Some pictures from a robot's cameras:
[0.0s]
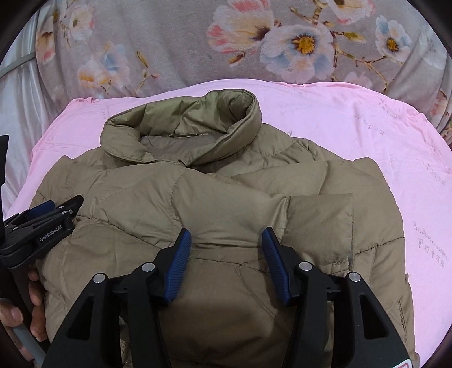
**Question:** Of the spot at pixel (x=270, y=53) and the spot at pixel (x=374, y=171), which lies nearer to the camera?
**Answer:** the spot at pixel (x=374, y=171)

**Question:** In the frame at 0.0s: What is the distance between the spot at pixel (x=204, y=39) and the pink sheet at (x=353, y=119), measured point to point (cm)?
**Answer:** 41.1 centimeters

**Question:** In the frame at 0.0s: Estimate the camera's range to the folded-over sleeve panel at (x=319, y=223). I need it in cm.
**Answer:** 9.9 centimeters

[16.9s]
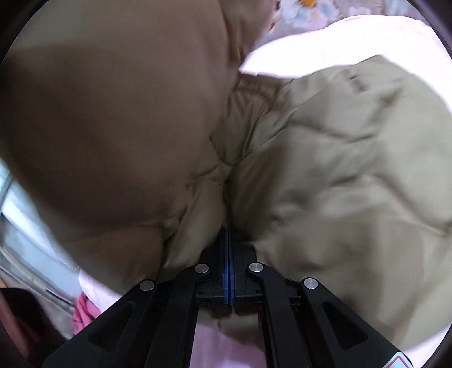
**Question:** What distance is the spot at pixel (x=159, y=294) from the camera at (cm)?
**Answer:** 6.2 centimeters

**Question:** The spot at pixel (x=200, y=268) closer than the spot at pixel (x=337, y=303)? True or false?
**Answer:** false

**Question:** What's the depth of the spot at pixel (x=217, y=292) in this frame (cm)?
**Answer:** 6.4 centimeters

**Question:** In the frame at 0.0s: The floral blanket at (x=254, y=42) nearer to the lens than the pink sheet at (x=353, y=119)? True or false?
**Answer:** false

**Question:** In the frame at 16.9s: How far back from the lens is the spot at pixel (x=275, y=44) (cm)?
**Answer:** 43.9 centimeters

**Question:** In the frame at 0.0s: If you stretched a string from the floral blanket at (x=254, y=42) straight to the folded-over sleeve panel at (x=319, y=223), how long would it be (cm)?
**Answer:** 46.5 centimeters

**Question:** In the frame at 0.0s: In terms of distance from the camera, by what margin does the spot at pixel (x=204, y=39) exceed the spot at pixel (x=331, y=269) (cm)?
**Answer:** 24.7 centimeters

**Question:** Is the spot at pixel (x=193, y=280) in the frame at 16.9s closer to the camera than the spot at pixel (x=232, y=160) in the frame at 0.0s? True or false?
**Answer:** true

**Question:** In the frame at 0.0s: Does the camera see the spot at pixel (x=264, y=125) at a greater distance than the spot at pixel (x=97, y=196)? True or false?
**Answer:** true

